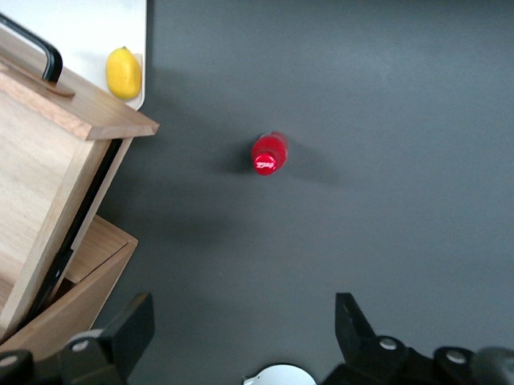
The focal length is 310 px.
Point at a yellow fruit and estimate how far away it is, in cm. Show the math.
Pixel: (122, 66)
Edge pixels: (106, 73), (140, 73)
Size in the image = 140 − 106 = 34 px
Physical size ≈ 5.4 cm
Distance = focal length × physical size / size in the image = 310 × 5.4 / 34 = 49.2 cm
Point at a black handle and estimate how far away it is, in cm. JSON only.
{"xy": [54, 60], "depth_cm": 28.7}
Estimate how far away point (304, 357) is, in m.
0.681
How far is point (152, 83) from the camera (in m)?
0.545
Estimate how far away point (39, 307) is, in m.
0.386
